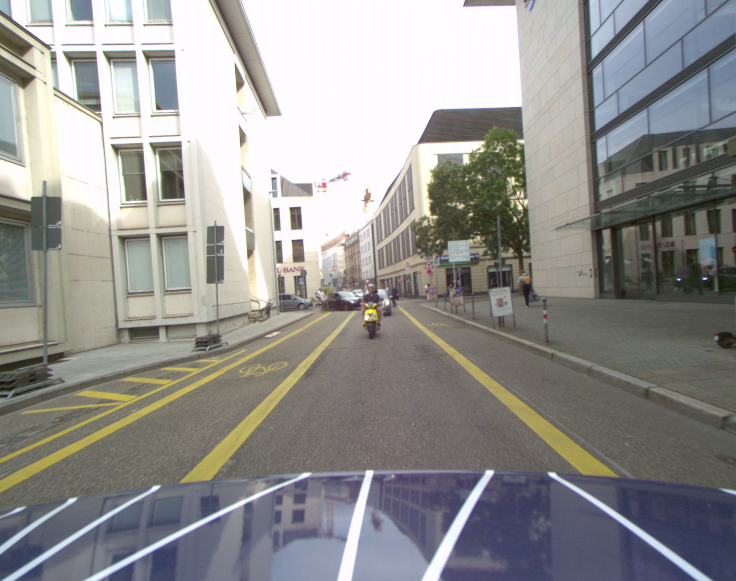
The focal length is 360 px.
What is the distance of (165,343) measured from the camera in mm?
12682

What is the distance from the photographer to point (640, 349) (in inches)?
273

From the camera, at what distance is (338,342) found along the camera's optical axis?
37.6ft

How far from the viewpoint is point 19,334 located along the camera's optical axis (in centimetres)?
902

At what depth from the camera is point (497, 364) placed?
7.35m

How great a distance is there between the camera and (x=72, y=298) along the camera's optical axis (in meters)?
10.9

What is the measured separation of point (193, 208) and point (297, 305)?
20215 millimetres

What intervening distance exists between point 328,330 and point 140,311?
23.1 feet

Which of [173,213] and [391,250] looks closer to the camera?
[173,213]

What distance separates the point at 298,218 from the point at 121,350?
30077 millimetres

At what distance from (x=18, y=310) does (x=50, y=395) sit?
3874 mm

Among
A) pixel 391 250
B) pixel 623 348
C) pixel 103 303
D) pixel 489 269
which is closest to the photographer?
pixel 623 348

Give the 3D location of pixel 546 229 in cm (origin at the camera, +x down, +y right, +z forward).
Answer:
(-378, 1099, 2184)

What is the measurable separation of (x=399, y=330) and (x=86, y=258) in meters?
10.8

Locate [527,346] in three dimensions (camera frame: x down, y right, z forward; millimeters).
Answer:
(1327, 3784, 8362)

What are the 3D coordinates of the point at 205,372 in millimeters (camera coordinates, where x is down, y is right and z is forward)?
(1969, -3902, 8564)

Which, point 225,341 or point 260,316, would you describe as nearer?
point 225,341

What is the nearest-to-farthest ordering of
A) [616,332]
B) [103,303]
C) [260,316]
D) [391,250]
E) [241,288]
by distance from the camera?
[616,332], [103,303], [241,288], [260,316], [391,250]

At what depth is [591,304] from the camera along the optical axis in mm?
15598

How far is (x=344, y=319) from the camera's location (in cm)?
1984

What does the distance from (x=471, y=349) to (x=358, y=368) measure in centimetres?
327

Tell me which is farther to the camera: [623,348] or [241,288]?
[241,288]

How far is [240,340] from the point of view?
13254mm
